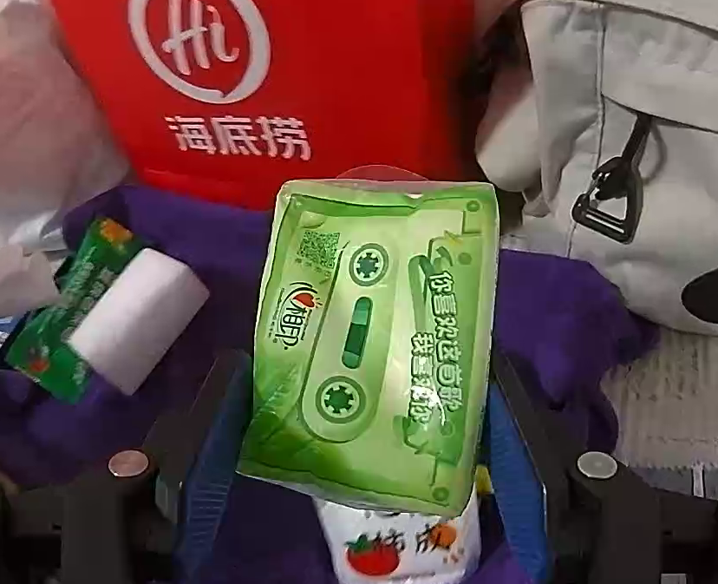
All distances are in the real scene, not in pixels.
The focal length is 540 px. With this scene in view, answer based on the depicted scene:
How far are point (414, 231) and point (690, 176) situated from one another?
6.45 inches

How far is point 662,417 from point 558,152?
0.146 meters

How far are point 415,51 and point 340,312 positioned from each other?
15.3cm

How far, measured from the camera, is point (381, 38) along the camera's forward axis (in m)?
0.213

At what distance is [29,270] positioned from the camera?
0.675 ft

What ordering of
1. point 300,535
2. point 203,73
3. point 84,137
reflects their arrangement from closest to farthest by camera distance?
point 300,535 < point 203,73 < point 84,137

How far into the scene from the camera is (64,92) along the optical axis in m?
0.332

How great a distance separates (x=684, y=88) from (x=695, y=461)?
173mm

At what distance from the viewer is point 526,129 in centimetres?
25.5

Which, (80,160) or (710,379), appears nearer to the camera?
(710,379)

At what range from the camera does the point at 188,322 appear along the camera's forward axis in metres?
0.307

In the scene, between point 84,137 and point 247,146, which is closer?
point 247,146

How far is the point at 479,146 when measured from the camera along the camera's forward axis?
0.902ft

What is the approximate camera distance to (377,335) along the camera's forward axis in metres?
0.108

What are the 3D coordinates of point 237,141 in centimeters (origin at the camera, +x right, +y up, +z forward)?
(-7.0, 8.4, 29.0)

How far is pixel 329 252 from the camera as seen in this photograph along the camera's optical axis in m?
0.118

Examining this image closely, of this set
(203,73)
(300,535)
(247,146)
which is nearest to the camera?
(300,535)

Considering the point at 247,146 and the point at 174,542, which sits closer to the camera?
the point at 174,542

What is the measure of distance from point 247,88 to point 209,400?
20.6cm

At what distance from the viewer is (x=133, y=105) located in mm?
298

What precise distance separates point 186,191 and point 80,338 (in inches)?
4.98

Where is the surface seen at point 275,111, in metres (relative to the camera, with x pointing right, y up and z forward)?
(-0.043, 0.092, 0.261)

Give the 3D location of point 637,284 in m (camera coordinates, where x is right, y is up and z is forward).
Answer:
(0.140, 0.001, 0.243)
